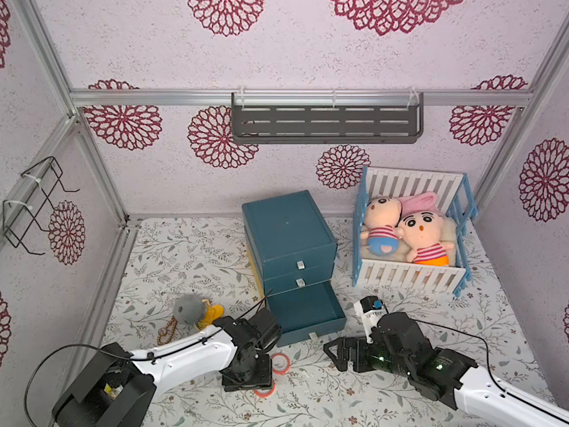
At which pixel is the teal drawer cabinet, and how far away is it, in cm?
(293, 246), 86.9 cm
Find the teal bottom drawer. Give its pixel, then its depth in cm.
(315, 303), 102.2 cm
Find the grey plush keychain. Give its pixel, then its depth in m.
(188, 309), 0.929 m
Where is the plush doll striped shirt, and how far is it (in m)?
(421, 231), 1.007 m
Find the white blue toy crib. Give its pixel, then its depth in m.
(454, 194), 1.103 m
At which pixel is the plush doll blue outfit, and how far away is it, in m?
(383, 215), 1.047 m
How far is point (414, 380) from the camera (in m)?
0.61
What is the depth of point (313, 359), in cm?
92.8
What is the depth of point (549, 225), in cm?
94.1
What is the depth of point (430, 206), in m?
1.10
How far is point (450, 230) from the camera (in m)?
1.05
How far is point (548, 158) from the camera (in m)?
0.94
